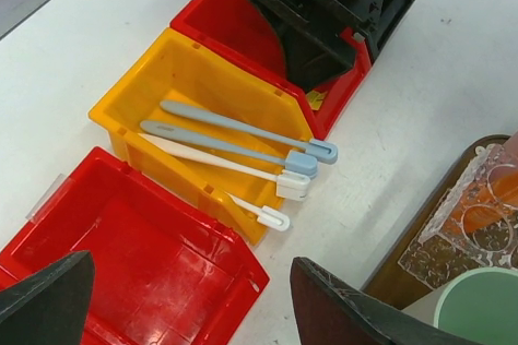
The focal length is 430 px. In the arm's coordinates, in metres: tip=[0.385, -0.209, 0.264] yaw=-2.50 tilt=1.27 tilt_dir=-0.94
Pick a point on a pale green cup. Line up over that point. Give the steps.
Pale green cup: pixel (492, 306)
Spot straight below the gripper: (186, 338)
Error right in the picture ≈ 0.202 m
Error up in the picture ≈ 0.013 m
Picture right, in the arm's axes = (cos(yaw), sin(yaw)) = (cos(-2.50), sin(-2.50)) = (-0.801, -0.598)
Picture up, in the arm's axes = (-sin(yaw), cos(yaw)) = (0.598, -0.801)
Move = error right * picture right + error up * picture up = 0.202 * (-0.801, -0.598) + 0.013 * (0.598, -0.801) = (-0.154, -0.131) m
Goal = tip + move = (0.385, -0.209) + (-0.154, -0.131) = (0.231, -0.340) m
Distance to move = sqrt((-0.154)^2 + (-0.131)^2) = 0.202 m
Lined up before moving (within 0.02 m)? 0.202 >= 0.02, so no
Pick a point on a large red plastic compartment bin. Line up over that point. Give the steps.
Large red plastic compartment bin: pixel (220, 19)
Spot straight below the gripper: (186, 338)
Error right in the picture ≈ 0.026 m
Error up in the picture ≈ 0.336 m
Picture right, in the arm's axes = (cos(yaw), sin(yaw)) = (cos(-2.50), sin(-2.50)) = (-0.801, -0.598)
Picture up, in the arm's axes = (-sin(yaw), cos(yaw)) = (0.598, -0.801)
Move = error right * picture right + error up * picture up = 0.026 * (-0.801, -0.598) + 0.336 * (0.598, -0.801) = (0.180, -0.285) m
Goal = tip + move = (0.385, -0.209) + (0.180, -0.285) = (0.565, -0.494) m
Distance to move = sqrt(0.180^2 + (-0.285)^2) = 0.337 m
Lined up before moving (within 0.02 m)? 0.337 >= 0.02, so no
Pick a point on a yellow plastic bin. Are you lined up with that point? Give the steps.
Yellow plastic bin: pixel (178, 69)
Spot straight below the gripper: (186, 338)
Error right in the picture ≈ -0.016 m
Error up in the picture ≈ 0.256 m
Picture right, in the arm's axes = (cos(yaw), sin(yaw)) = (cos(-2.50), sin(-2.50)) = (-0.801, -0.598)
Picture up, in the arm's axes = (-sin(yaw), cos(yaw)) = (0.598, -0.801)
Move = error right * picture right + error up * picture up = -0.016 * (-0.801, -0.598) + 0.256 * (0.598, -0.801) = (0.166, -0.195) m
Goal = tip + move = (0.385, -0.209) + (0.166, -0.195) = (0.551, -0.404) m
Distance to move = sqrt(0.166^2 + (-0.195)^2) = 0.256 m
Lined up (within 0.02 m)? 0.256 >= 0.02, so no
